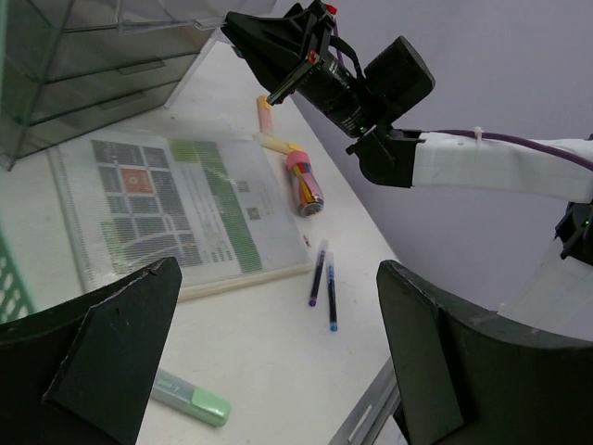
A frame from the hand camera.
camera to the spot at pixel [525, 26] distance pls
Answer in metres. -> 0.653 meters
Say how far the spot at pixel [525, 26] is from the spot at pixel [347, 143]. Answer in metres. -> 0.398 meters
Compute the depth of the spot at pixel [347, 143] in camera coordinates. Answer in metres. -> 0.872 meters
